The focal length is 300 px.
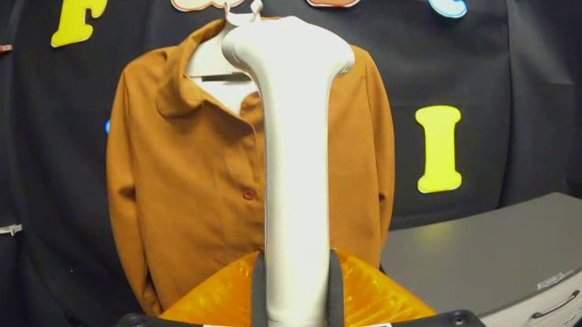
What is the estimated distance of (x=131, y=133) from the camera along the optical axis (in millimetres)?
400

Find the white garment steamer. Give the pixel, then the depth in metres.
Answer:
(294, 150), 0.129 metres

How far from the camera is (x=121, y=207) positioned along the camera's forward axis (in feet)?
1.322

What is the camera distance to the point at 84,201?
0.783 m

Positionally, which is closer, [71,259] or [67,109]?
[67,109]

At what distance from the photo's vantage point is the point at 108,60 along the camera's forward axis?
0.728 m

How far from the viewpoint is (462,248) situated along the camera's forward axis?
17.24 inches

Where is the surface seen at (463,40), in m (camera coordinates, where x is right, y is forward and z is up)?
(0.585, 0.810, 0.454)

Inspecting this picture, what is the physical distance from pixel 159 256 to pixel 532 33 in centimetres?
133.1

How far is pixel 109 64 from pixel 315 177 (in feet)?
2.886

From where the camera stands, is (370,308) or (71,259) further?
(71,259)

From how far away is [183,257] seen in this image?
417 millimetres

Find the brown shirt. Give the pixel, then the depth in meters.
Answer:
[183, 176], 0.405 meters

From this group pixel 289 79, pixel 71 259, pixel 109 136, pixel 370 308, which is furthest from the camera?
pixel 71 259

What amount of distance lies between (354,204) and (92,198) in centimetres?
79.7

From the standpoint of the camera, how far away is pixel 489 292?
299mm

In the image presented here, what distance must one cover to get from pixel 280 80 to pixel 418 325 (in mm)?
125

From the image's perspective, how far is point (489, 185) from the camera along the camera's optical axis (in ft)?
3.021

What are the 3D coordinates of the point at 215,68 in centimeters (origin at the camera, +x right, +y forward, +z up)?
(-11.1, 40.7, 15.5)
